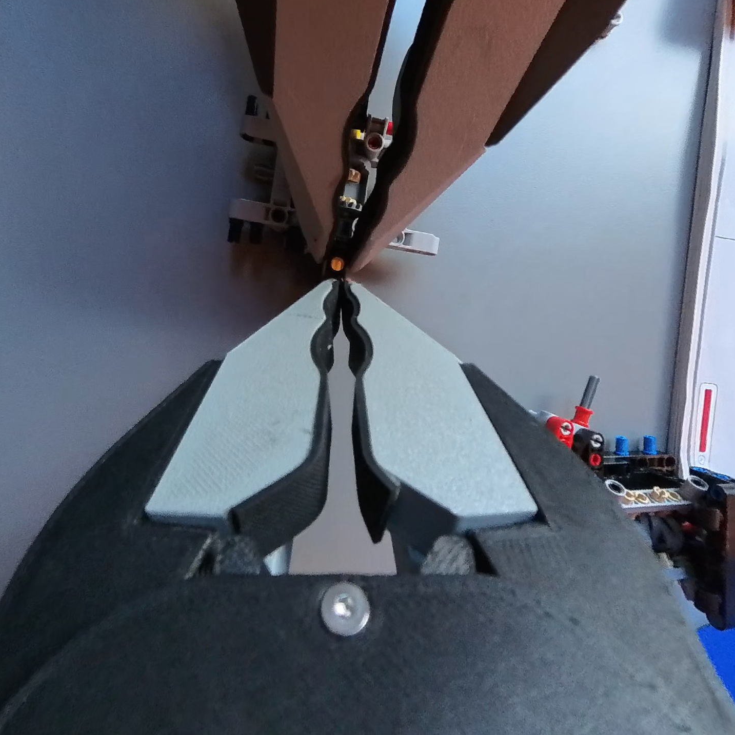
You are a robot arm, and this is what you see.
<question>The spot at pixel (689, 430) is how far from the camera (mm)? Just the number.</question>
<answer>219</answer>
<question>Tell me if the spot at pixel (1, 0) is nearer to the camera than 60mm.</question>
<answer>nope</answer>
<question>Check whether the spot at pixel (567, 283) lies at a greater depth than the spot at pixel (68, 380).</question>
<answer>yep</answer>
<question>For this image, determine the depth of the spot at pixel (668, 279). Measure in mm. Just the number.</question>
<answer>216</answer>
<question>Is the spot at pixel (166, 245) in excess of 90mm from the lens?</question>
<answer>yep</answer>
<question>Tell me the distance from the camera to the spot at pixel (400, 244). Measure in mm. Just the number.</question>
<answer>167</answer>
